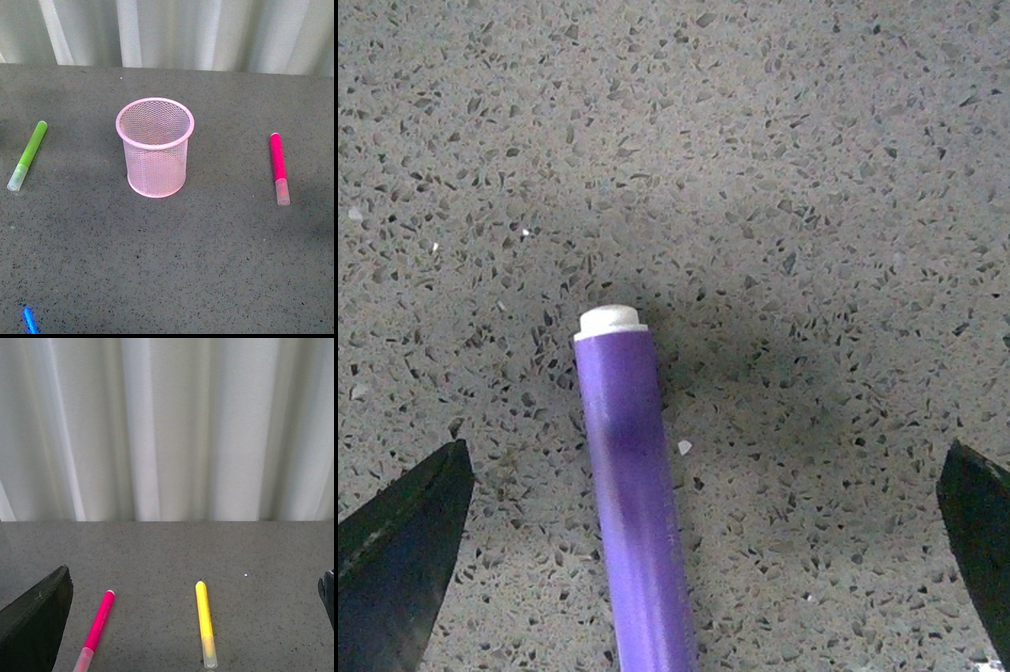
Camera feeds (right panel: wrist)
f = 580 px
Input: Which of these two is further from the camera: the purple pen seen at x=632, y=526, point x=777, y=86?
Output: point x=777, y=86
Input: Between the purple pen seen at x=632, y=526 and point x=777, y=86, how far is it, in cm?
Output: approx. 10.5 centimeters
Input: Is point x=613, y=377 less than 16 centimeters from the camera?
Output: yes
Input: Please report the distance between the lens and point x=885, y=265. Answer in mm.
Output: approx. 134 millimeters
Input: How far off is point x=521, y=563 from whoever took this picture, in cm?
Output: approx. 12.4 centimeters
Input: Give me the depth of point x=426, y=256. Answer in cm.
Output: approx. 13.0 centimeters
